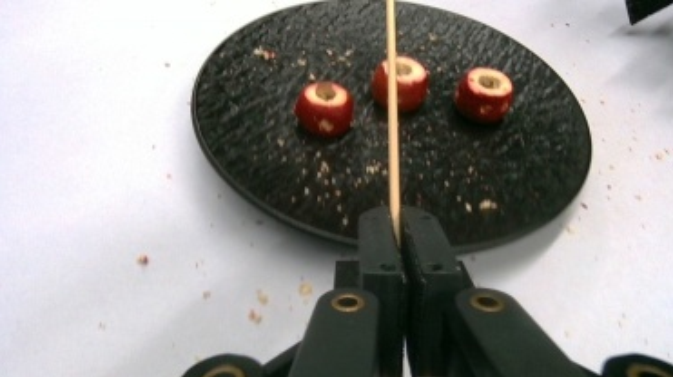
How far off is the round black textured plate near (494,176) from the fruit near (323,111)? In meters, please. 0.089 meters or so.
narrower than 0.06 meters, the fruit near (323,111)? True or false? True
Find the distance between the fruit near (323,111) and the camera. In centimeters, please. Its depth is about 19.3 centimeters.
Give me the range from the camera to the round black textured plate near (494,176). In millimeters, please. 192 millimeters.
